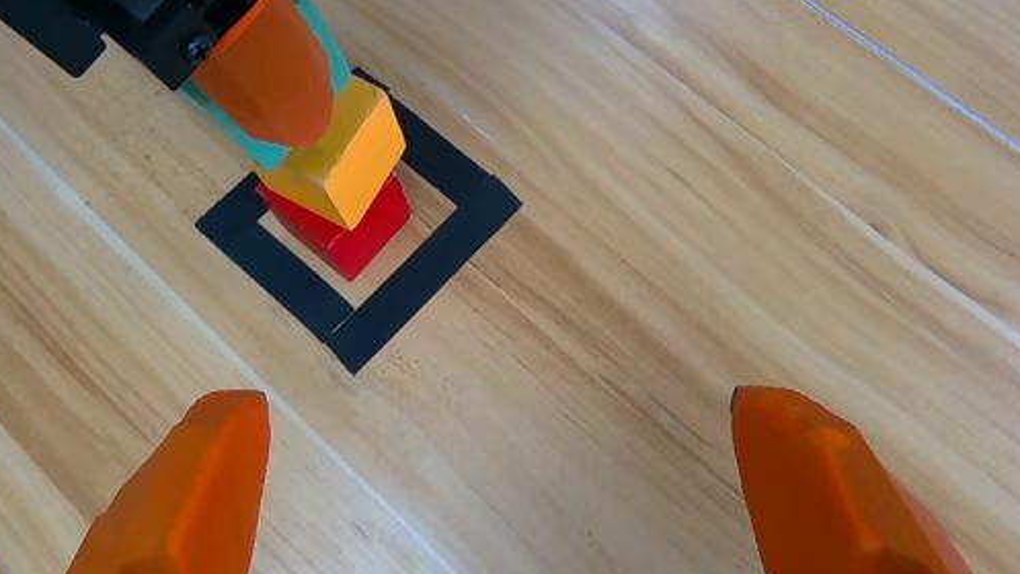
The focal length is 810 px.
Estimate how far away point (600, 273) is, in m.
0.334
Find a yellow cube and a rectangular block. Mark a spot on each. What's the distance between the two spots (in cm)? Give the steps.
Yellow cube: pixel (335, 179), depth ≈ 27.1 cm
Rectangular block: pixel (349, 251), depth ≈ 32.5 cm
Difference across the image ≈ 1.6 cm
Depth difference = 32.5 - 27.1 = 5.4 cm
Distance = √(difference across the image² + depth difference²) = √(1.6² + 5.4²) = 5.6 cm
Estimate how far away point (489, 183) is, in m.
0.347
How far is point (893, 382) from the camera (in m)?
0.315
